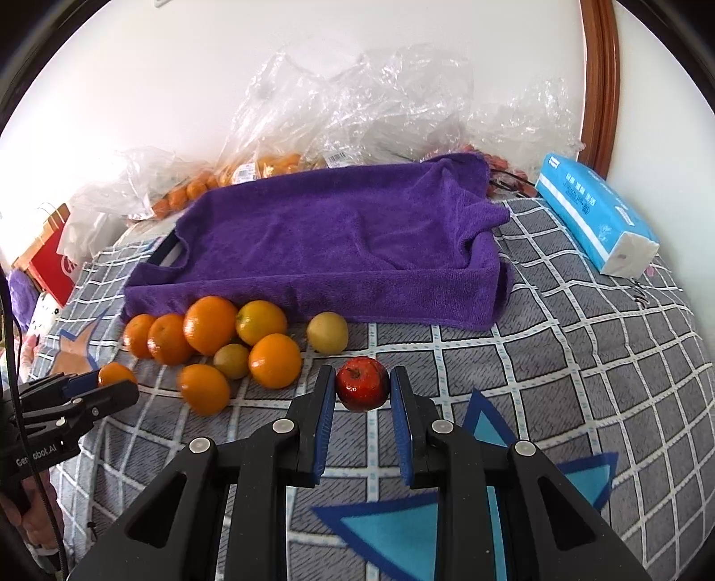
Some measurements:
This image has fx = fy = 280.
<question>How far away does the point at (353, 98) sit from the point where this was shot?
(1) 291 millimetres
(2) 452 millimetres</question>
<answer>1</answer>
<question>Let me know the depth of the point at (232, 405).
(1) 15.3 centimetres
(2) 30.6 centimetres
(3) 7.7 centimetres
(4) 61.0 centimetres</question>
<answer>1</answer>
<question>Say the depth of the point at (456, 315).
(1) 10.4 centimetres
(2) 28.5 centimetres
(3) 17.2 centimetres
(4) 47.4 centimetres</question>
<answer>3</answer>
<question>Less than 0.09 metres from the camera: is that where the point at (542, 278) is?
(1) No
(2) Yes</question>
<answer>1</answer>
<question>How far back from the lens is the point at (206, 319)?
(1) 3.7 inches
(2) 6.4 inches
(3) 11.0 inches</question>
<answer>2</answer>
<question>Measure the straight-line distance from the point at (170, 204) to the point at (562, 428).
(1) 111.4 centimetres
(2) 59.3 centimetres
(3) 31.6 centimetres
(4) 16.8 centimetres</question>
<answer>2</answer>
